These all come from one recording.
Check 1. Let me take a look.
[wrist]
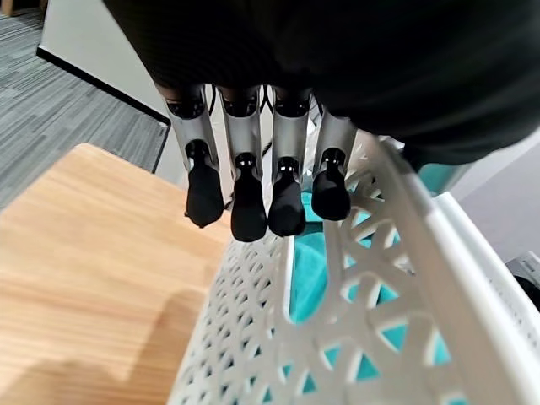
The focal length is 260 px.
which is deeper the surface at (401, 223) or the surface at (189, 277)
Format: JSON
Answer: {"value": "surface at (189, 277)"}
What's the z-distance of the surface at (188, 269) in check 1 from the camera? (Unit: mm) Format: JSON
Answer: {"value_mm": 329}
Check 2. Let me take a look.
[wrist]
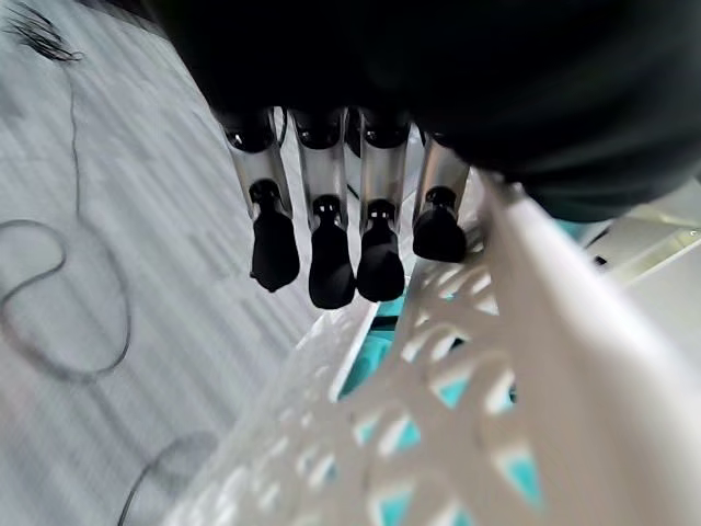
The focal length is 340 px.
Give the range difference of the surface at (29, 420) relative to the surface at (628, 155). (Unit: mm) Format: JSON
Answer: {"value_mm": 450}
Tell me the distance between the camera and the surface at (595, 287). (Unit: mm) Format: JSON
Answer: {"value_mm": 68}
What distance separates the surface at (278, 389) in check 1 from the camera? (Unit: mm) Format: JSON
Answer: {"value_mm": 101}
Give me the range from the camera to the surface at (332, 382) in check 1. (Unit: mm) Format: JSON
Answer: {"value_mm": 85}
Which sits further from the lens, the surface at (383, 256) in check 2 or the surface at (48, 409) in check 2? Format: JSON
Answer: {"value": "surface at (48, 409) in check 2"}
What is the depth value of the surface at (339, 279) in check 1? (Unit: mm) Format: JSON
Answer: {"value_mm": 102}
